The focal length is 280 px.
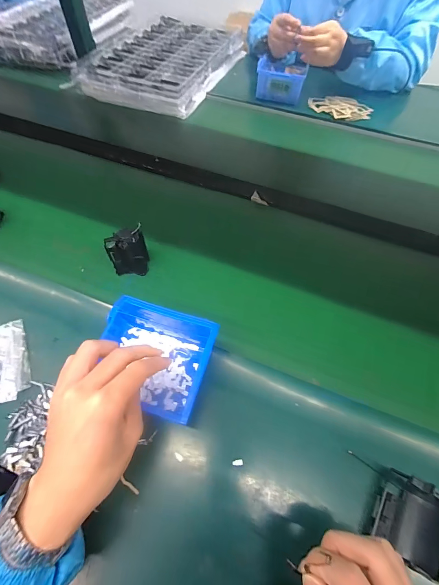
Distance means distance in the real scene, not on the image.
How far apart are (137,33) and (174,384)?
1.032 m

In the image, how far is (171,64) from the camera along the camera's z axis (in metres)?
0.738

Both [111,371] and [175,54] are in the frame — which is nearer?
[111,371]

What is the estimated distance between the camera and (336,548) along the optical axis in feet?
0.701

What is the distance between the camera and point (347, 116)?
0.685 meters

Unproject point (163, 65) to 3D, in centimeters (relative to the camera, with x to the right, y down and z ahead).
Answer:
(-14.5, -58.6, 73.3)

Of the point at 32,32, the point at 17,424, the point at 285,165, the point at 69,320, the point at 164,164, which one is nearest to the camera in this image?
the point at 17,424

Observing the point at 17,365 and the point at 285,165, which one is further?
the point at 285,165

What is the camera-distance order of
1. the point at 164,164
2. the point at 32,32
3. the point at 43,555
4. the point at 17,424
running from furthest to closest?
1. the point at 32,32
2. the point at 164,164
3. the point at 17,424
4. the point at 43,555

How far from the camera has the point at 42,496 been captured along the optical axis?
211 millimetres

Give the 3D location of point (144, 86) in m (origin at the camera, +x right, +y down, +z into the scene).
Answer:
(-0.179, -0.493, 0.679)

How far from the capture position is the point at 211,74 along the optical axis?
30.06 inches

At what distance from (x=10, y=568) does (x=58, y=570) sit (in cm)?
3.7

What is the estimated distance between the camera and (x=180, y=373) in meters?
0.350

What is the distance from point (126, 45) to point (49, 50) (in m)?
0.205

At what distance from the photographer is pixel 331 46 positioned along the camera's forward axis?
655 mm

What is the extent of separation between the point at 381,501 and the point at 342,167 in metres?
0.975

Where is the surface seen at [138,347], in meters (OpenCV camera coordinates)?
(-0.078, 0.053, 0.272)

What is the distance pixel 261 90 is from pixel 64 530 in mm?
879

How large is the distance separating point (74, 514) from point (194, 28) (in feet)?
3.938

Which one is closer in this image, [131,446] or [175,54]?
[131,446]

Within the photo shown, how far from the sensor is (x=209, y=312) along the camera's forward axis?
47.9 cm

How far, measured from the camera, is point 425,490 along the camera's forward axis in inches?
10.58
